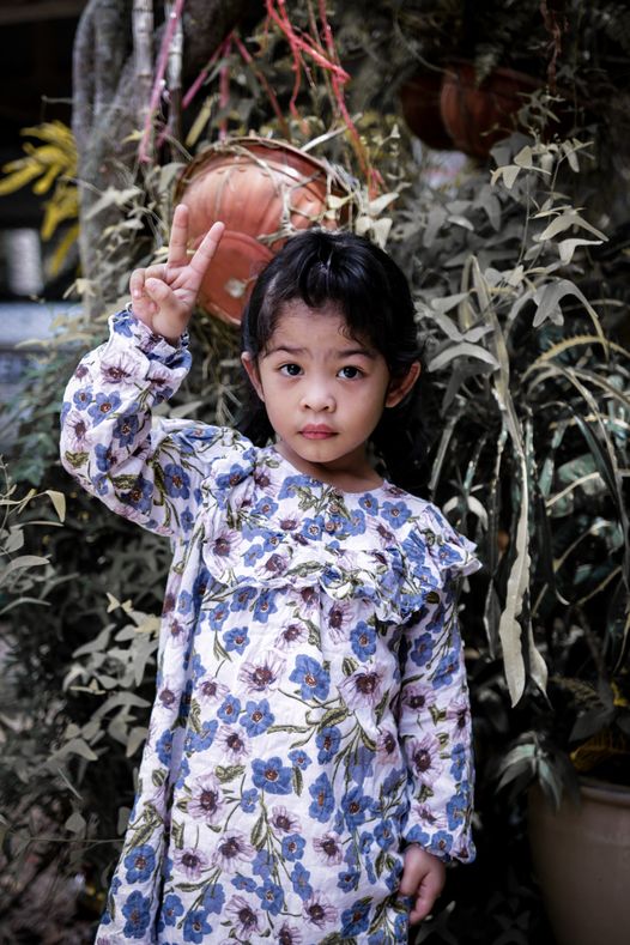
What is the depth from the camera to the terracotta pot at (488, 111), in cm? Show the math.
Edge pixels: (440, 87), (536, 87)
True size across the view ≈ 18.1 cm
Size in the image = 536 - 440 = 96 px
Focal length ≈ 1050 px
Distance from the camera = focal length × true size / size in the image = 1050 × 18.1 / 96 = 198.0 cm
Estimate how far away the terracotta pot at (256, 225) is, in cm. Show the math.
Edge pixels: (328, 170), (199, 300)
True size across the view ≈ 28.7 cm
Size in the image = √((328 - 199)² + (300 - 170)²) = 183 px
Distance from the camera = focal length × true size / size in the image = 1050 × 28.7 / 183 = 164.7 cm
